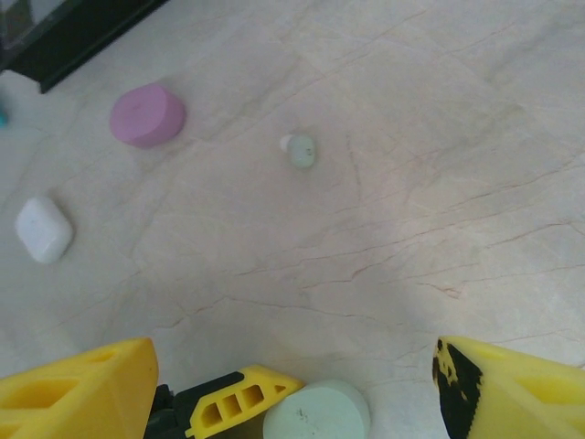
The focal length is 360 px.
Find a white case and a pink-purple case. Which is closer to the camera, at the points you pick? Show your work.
White case: pixel (43, 229), depth ≈ 30.5 cm
Pink-purple case: pixel (146, 114), depth ≈ 26.4 cm
Compare the depths: 26.4 < 30.5
Answer: pink-purple case
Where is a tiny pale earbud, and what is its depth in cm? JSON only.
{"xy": [298, 151], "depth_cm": 22.9}
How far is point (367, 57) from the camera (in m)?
0.227
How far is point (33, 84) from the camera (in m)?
0.370
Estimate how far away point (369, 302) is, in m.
0.210
